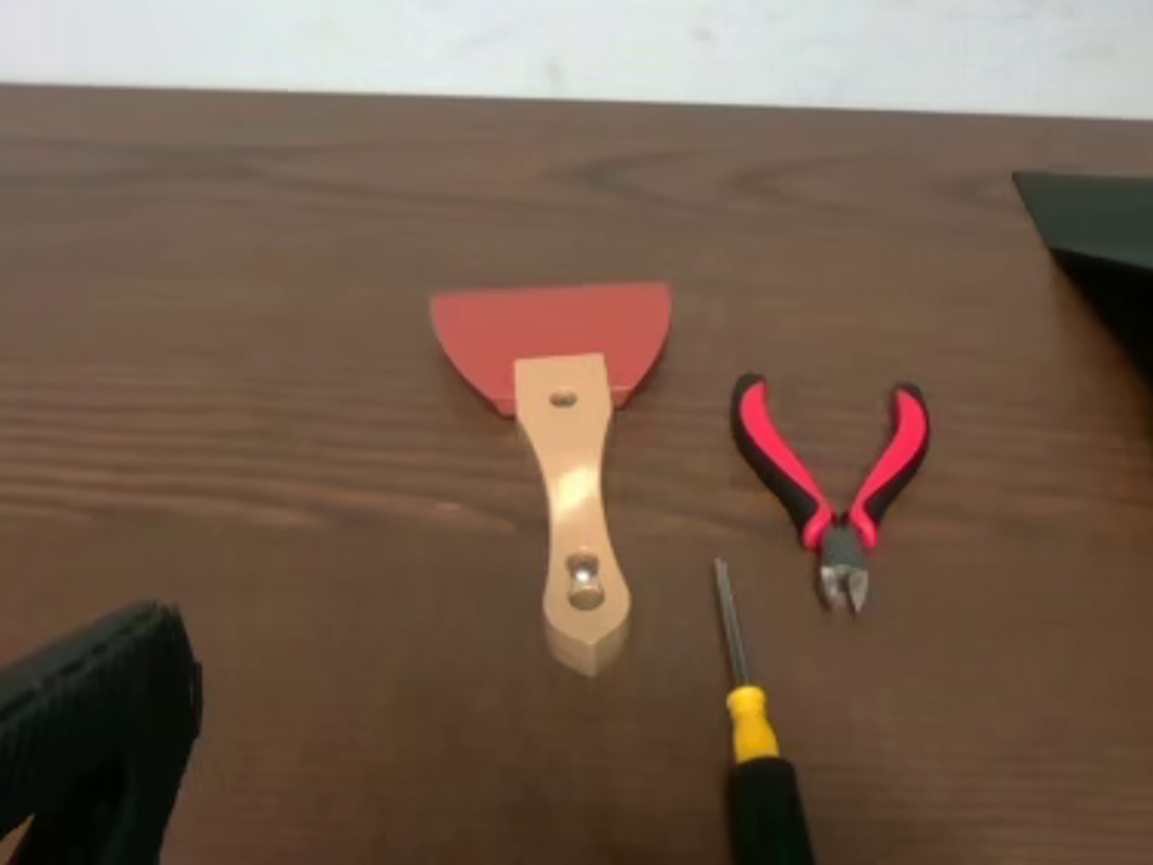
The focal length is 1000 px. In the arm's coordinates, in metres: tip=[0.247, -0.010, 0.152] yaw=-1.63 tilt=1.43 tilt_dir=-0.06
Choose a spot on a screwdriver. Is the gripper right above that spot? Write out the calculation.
Screwdriver: pixel (765, 805)
Where the gripper would land: below the image
Gap right in the image ≈ 0.025 m
Gap up in the image ≈ 0.072 m
Image right, in the arm's axes = (cos(yaw), sin(yaw)) = (cos(-1.63), sin(-1.63)) = (-0.059, -0.998)
Image up, in the arm's axes = (-sin(yaw), cos(yaw)) = (0.998, -0.059)
Move = gap right × image right + gap up × image up = 0.025 × (-0.059, -0.998) + 0.072 × (0.998, -0.059) = (0.070, -0.029) m
New position = tip + move = (0.247, -0.010) + (0.070, -0.029) = (0.317, -0.039) m
Length of the move = √(0.070² + (-0.029)²) = 0.076 m
Lined up (within 0.02 m)? 0.076 ≥ 0.02, so no
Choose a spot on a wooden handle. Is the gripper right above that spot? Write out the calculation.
Wooden handle: pixel (562, 384)
Where the gripper would land: below the image
Gap right in the image ≈ -0.040 m
Gap up in the image ≈ 0.226 m
Image right, in the arm's axes = (cos(yaw), sin(yaw)) = (cos(-1.63), sin(-1.63)) = (-0.059, -0.998)
Image up, in the arm's axes = (-sin(yaw), cos(yaw)) = (0.998, -0.059)
Move = gap right × image right + gap up × image up = -0.040 × (-0.059, -0.998) + 0.226 × (0.998, -0.059) = (0.228, 0.027) m
New position = tip + move = (0.247, -0.010) + (0.228, 0.027) = (0.475, 0.017) m
Length of the move = √(0.228² + 0.027²) = 0.230 m
Lined up (within 0.02 m)? 0.230 ≥ 0.02, so no
